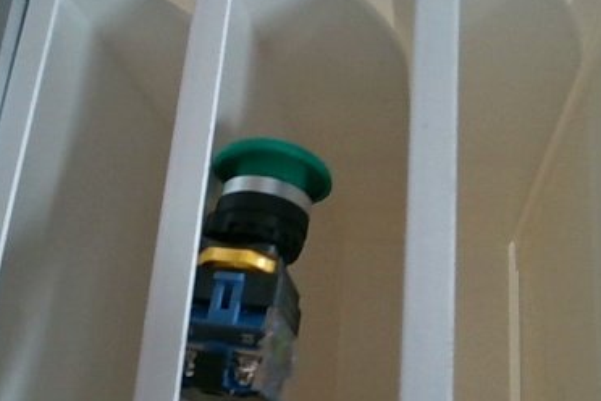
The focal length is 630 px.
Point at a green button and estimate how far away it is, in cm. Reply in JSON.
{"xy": [251, 275], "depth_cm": 17.4}
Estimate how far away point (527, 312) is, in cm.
36.8
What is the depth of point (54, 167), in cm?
21.7
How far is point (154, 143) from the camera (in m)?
0.278
